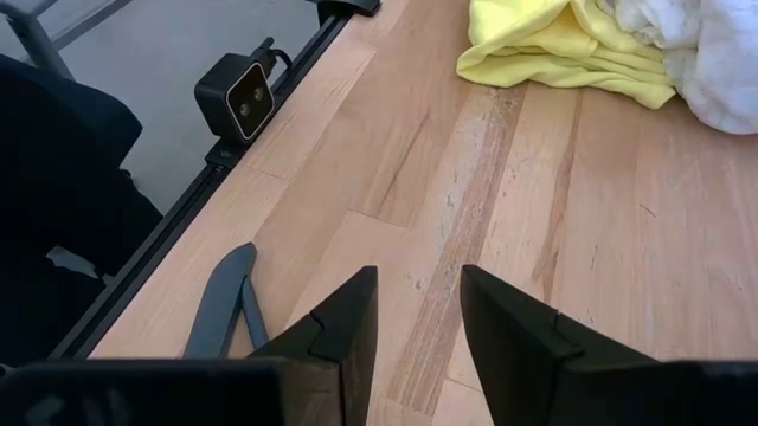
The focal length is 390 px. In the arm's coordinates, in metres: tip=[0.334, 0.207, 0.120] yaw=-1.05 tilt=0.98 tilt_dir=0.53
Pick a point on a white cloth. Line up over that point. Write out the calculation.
White cloth: pixel (704, 30)
Going straight down, the gripper lands at: (403, 378)
Gap right in the image ~ 0.223 m
Gap up in the image ~ 0.222 m
Image right, in the arm's axes = (cos(yaw), sin(yaw)) = (cos(-1.05), sin(-1.05)) = (0.498, -0.867)
Image up, in the arm's axes = (-sin(yaw), cos(yaw)) = (0.867, 0.498)
Move = gap right * image right + gap up * image up = 0.223 * (0.498, -0.867) + 0.222 * (0.867, 0.498) = (0.304, -0.083) m
Target = tip + move = (0.334, 0.207) + (0.304, -0.083) = (0.638, 0.124) m
Length of the move = sqrt(0.304**2 + (-0.083)**2) = 0.315 m
Already lined up (within 0.02 m)? 0.315 >= 0.02, so no
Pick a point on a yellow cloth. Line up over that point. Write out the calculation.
Yellow cloth: pixel (551, 42)
Going straight down, the gripper lands at: (403, 378)
Gap right in the image ~ 0.129 m
Gap up in the image ~ 0.251 m
Image right, in the arm's axes = (cos(yaw), sin(yaw)) = (cos(-1.05), sin(-1.05)) = (0.498, -0.867)
Image up, in the arm's axes = (-sin(yaw), cos(yaw)) = (0.867, 0.498)
Move = gap right * image right + gap up * image up = 0.129 * (0.498, -0.867) + 0.251 * (0.867, 0.498) = (0.282, 0.013) m
Target = tip + move = (0.334, 0.207) + (0.282, 0.013) = (0.616, 0.220) m
Length of the move = sqrt(0.282**2 + 0.013**2) = 0.282 m
Already lined up (within 0.02 m)? 0.282 >= 0.02, so no
